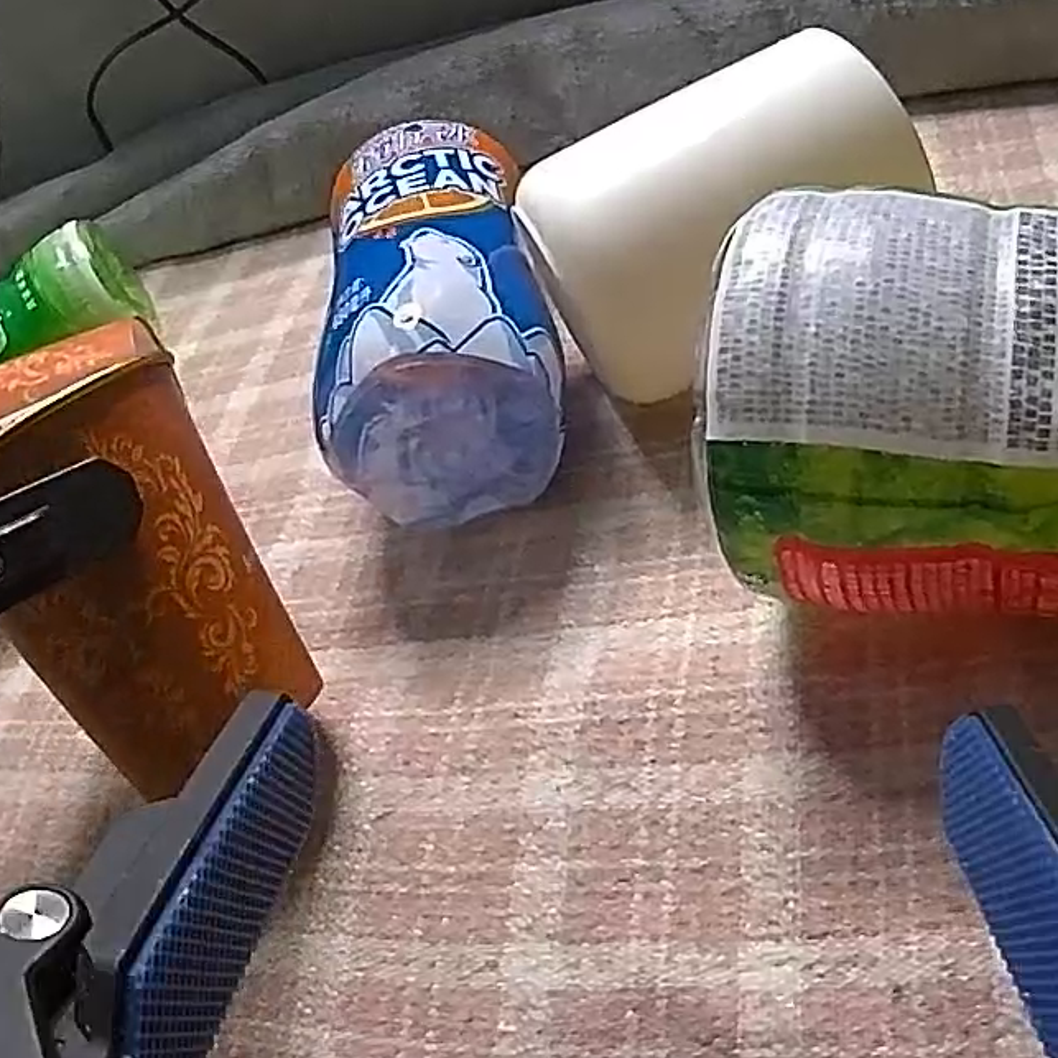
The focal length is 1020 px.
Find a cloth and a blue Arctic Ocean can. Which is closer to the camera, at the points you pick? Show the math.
Cloth: pixel (780, 974), depth ~ 16.3 cm
Blue Arctic Ocean can: pixel (435, 333), depth ~ 22.6 cm
Compare the depths: 16.3 < 22.6
Closer to the camera: cloth
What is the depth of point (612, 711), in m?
0.21
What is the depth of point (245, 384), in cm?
34.7
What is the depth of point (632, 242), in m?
0.23
